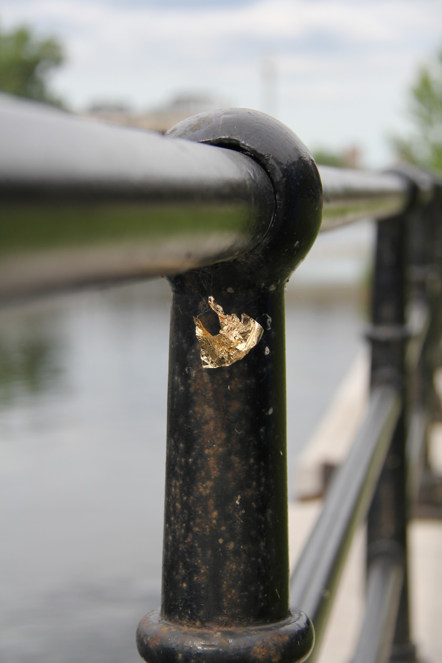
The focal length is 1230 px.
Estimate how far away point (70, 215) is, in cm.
93.6
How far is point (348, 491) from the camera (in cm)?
188.3
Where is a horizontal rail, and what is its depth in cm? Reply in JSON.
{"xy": [360, 196], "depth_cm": 172.1}
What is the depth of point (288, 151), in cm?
120.6
